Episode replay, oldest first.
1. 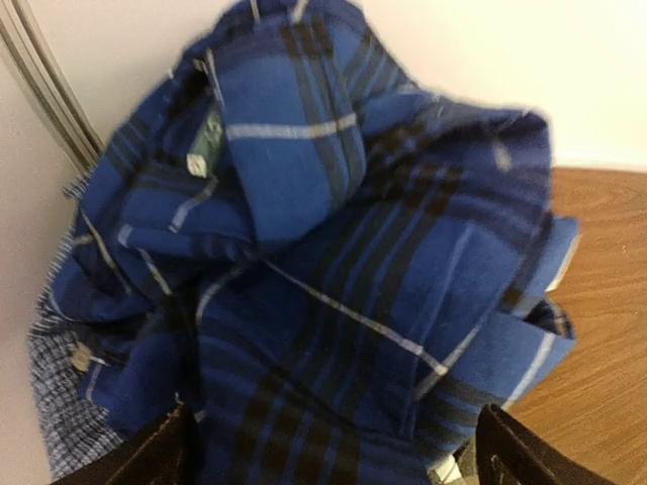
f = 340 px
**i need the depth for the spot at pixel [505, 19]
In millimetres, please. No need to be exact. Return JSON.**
{"value_mm": 245}

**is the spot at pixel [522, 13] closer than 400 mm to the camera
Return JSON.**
{"value": true}

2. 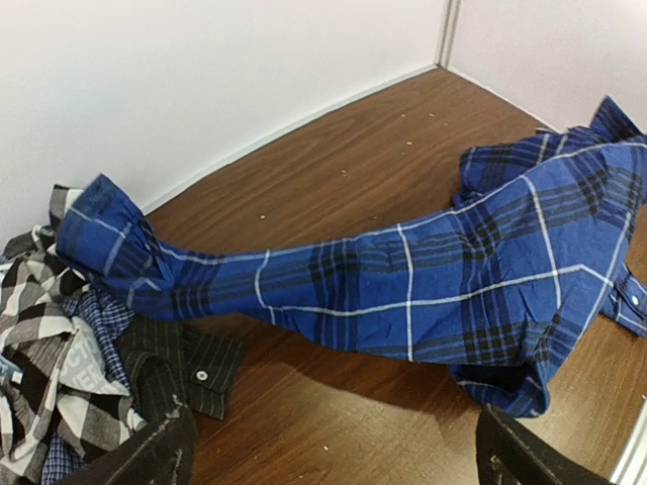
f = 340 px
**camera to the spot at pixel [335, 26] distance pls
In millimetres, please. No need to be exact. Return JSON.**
{"value_mm": 509}

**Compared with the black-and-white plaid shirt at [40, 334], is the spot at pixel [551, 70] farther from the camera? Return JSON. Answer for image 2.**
{"value": true}

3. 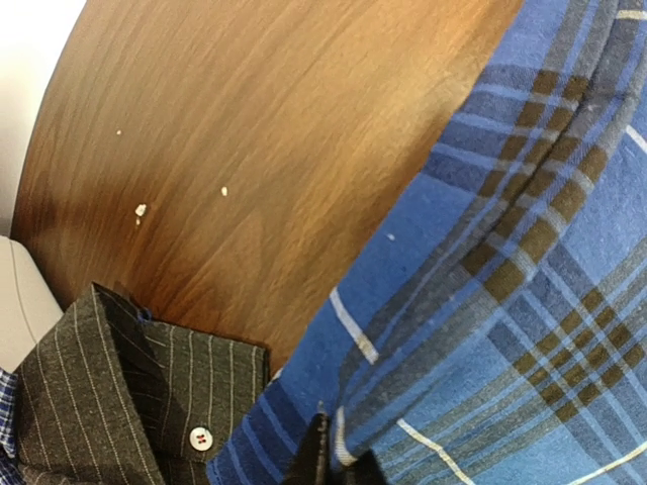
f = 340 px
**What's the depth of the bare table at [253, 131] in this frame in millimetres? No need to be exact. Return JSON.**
{"value_mm": 122}

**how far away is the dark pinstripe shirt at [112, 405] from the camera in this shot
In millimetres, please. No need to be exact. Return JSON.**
{"value_mm": 114}

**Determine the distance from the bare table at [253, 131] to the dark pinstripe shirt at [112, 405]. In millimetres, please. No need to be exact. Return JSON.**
{"value_mm": 128}

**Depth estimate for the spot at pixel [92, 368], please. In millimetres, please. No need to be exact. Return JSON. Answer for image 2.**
{"value_mm": 225}

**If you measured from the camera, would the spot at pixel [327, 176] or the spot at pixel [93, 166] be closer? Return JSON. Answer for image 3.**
{"value": "spot at pixel [327, 176]"}

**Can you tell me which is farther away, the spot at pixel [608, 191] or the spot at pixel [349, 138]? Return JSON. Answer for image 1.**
{"value": "spot at pixel [608, 191]"}

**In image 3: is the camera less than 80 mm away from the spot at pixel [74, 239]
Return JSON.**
{"value": false}

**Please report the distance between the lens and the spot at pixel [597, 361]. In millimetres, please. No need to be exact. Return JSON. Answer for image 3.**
{"value_mm": 86}

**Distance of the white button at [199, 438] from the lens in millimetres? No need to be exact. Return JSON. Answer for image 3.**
{"value_mm": 136}

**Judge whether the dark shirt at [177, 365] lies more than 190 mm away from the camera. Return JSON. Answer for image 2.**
{"value": true}

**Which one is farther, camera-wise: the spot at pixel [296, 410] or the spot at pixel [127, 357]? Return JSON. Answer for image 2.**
{"value": "spot at pixel [296, 410]"}

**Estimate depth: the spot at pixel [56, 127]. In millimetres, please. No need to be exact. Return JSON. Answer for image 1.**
{"value_mm": 252}

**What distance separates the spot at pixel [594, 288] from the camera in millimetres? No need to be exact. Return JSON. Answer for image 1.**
{"value_mm": 337}

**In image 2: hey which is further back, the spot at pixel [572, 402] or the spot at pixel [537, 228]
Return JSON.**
{"value": "spot at pixel [572, 402]"}

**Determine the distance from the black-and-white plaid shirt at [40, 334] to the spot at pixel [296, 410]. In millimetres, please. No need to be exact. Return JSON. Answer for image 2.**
{"value_mm": 259}

